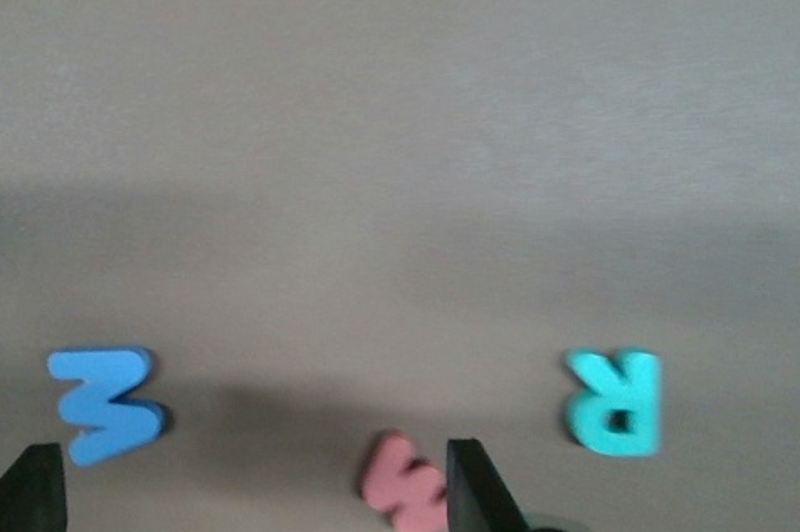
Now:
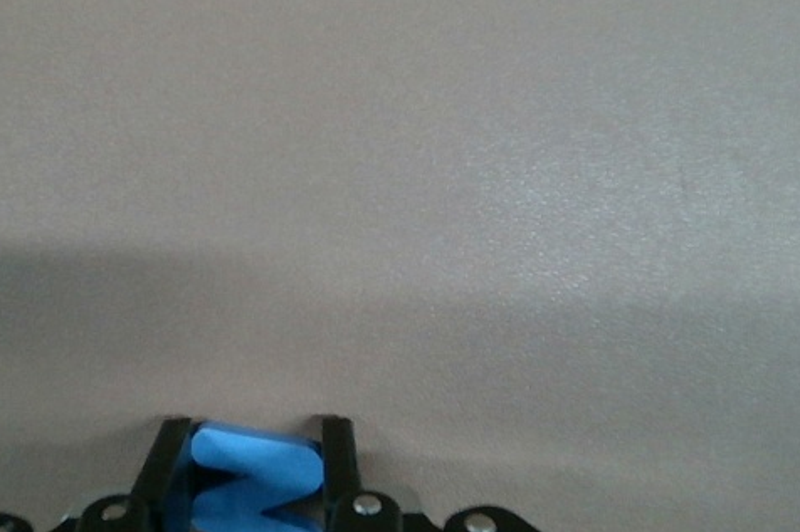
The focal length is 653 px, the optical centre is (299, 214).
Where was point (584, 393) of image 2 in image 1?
[368, 316]
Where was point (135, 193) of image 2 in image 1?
[29, 175]
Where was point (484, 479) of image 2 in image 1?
[296, 379]
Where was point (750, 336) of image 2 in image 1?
[493, 272]
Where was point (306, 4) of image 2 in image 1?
[153, 21]
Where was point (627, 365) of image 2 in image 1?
[401, 295]
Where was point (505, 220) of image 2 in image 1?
[309, 189]
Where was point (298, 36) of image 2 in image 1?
[148, 47]
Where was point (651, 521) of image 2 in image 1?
[417, 406]
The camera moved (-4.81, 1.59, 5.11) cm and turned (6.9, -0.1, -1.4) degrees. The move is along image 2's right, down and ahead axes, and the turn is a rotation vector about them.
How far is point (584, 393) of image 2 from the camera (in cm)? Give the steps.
In image 1: (368, 316)
Lens distortion: small
Without the rotation = (368, 316) rotated by (-6.9, 0.1, 1.4) degrees = (367, 400)
Shift in x = 367 − 584 = -217 px
Pixels from centre = 367 − 299 = 68 px
Depth = (focal length × move right − pixels from centre × move ahead) ÷ shift = (653 × (-4.81) − 68 × 5.11) ÷ (-217) = (-3140.93 − 347.48) ÷ (-217) = -3488.41 ÷ (-217) = 16.1 cm
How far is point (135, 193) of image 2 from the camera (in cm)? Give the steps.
In image 1: (29, 175)
Lens distortion: small
Without the rotation = (29, 175) rotated by (-6.9, 0.1, 1.4) degrees = (31, 247)
Shift in x = 31 − 135 = -104 px
Pixels from centre = 31 − 299 = -268 px
Depth = (focal length × move right − pixels from centre × move ahead) ÷ shift = (653 × (-4.81) − (-268) × 5.11) ÷ (-104) = (-3140.93 − (-1369.48)) ÷ (-104) = -1771.45 ÷ (-104) = 17.0 cm
